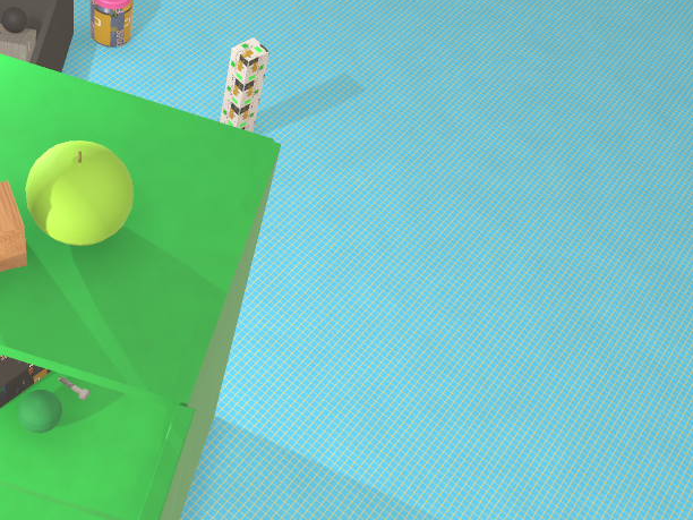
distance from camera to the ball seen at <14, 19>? 1518 mm
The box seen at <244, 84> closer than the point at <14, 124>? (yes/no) no
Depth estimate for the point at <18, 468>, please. 923 mm
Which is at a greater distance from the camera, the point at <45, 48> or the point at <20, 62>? the point at <45, 48>
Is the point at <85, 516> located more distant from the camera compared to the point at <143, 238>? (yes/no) yes
